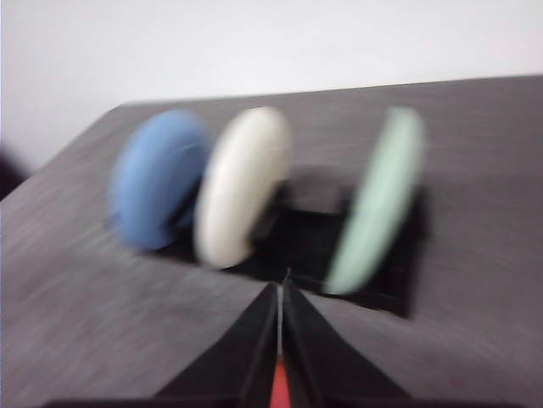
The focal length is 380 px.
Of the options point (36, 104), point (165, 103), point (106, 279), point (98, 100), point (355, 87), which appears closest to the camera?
point (106, 279)

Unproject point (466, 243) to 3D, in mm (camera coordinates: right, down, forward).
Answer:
(212, 46, 437)

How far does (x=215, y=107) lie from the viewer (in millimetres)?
889

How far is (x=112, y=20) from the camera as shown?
0.869m

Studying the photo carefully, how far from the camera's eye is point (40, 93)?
1.145 m

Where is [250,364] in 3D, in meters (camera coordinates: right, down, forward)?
(-0.006, 0.032, 0.077)

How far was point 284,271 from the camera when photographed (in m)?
0.466

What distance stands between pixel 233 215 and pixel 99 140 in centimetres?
69.0

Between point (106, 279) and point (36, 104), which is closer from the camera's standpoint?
point (106, 279)

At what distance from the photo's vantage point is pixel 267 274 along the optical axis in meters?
0.465

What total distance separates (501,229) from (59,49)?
106.9 cm

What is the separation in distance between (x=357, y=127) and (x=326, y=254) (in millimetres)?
320

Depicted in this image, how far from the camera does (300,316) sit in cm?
9.8

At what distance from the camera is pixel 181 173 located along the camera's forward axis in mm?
507

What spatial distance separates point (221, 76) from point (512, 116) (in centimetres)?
59.0

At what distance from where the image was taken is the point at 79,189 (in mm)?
782

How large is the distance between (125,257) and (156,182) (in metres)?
0.194

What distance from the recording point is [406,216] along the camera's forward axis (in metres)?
0.394

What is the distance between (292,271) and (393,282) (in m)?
0.141

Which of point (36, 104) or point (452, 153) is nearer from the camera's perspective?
point (452, 153)

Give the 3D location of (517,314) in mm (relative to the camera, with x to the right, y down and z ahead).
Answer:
(226, 105, 365)

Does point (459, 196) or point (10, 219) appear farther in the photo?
point (10, 219)

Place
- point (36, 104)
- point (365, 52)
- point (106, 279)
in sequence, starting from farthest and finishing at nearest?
point (36, 104)
point (365, 52)
point (106, 279)
